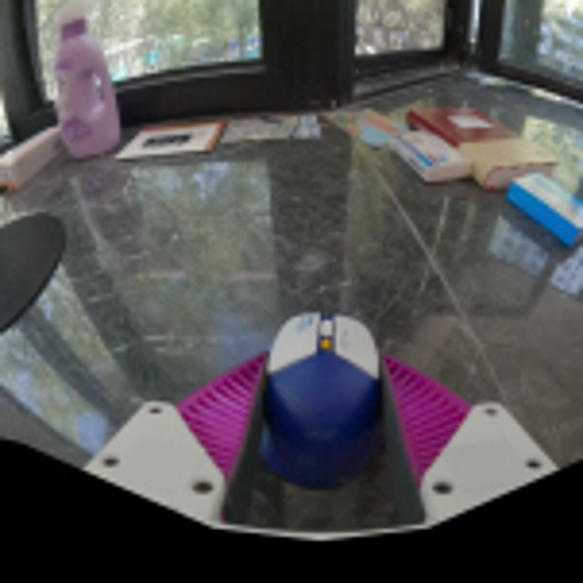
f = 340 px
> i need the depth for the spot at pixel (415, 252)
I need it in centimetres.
Maybe 27.7 centimetres.
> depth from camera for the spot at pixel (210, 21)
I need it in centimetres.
43.7 centimetres, roughly.
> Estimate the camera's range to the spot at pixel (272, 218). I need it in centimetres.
Somewhere near 32.0 centimetres.
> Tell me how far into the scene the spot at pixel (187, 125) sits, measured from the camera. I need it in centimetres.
The depth is 50.9 centimetres.
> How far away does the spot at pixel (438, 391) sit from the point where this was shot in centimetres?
Its depth is about 11.8 centimetres.
